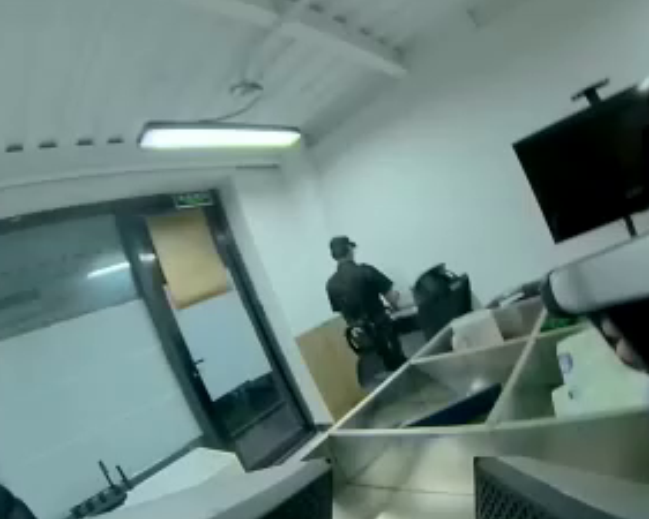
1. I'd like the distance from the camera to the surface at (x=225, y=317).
327.9 cm.
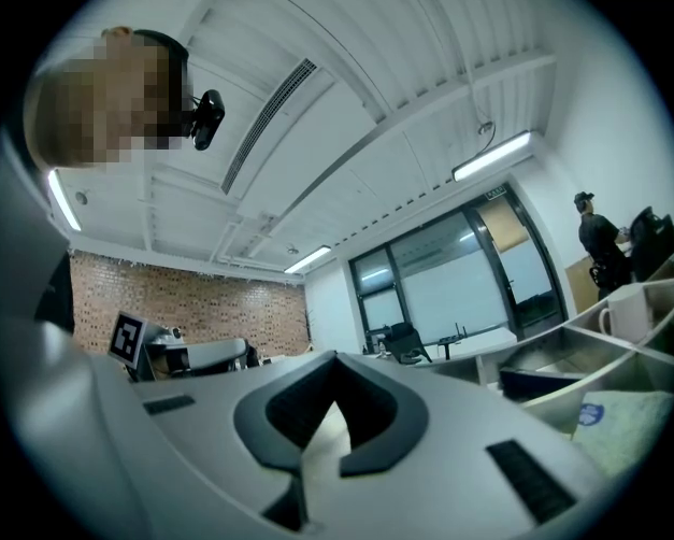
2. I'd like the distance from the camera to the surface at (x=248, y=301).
330.5 cm.
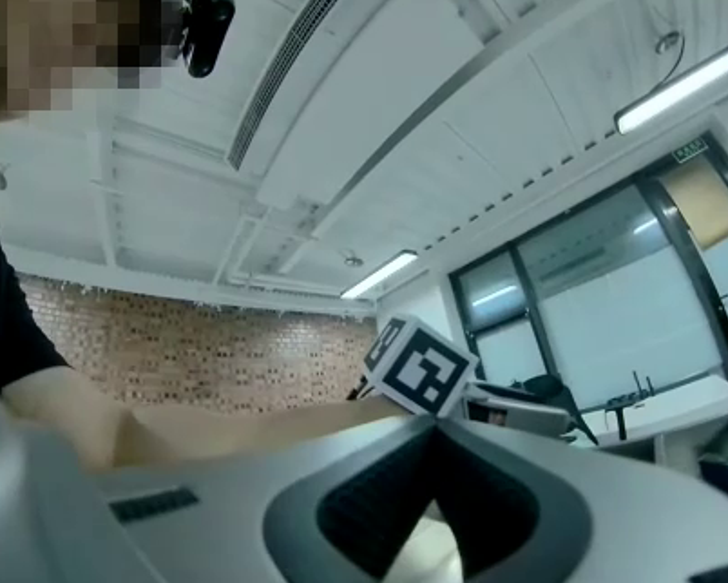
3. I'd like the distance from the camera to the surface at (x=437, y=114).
147.4 cm.
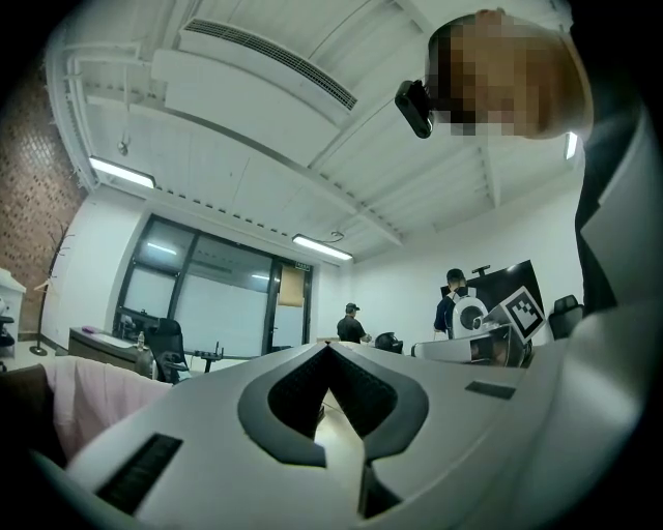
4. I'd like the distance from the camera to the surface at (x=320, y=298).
346.2 cm.
